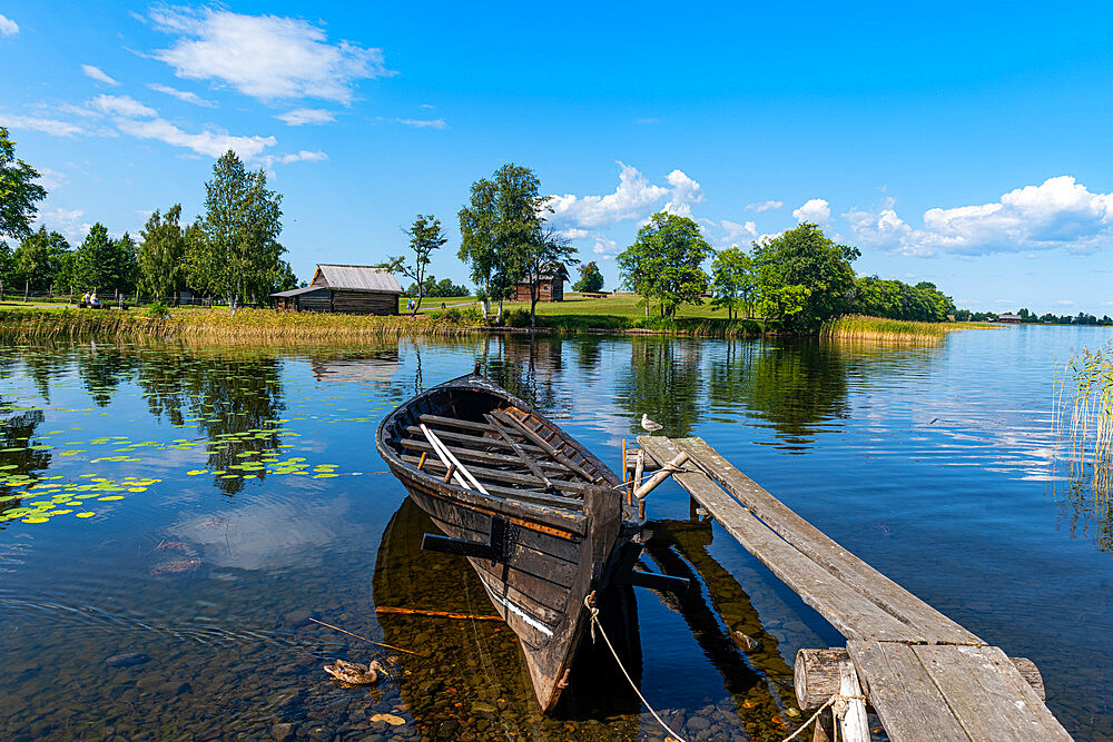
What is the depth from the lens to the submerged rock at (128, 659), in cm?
523.8
